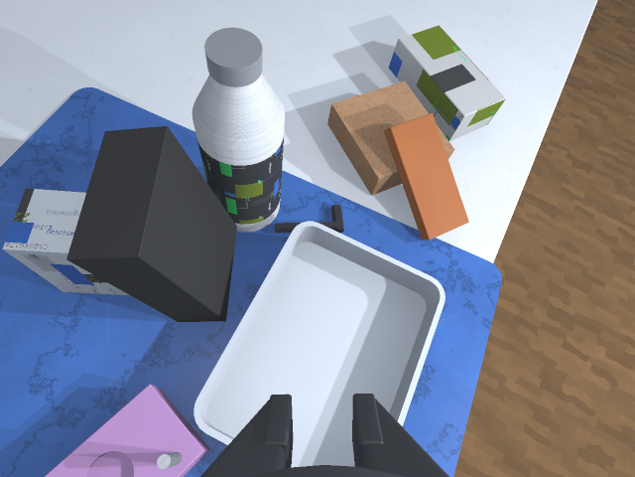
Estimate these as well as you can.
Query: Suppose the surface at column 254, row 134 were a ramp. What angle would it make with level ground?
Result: 64 deg
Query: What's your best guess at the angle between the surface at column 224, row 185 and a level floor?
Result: 90 deg
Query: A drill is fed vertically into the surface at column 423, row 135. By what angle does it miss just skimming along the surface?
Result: 64 deg
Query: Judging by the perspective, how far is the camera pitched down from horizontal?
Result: 64 deg
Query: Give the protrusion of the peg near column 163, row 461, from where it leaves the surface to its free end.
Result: 3.2 cm
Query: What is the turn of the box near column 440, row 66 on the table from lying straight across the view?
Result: 60 deg
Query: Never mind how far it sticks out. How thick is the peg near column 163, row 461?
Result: 0.7 cm
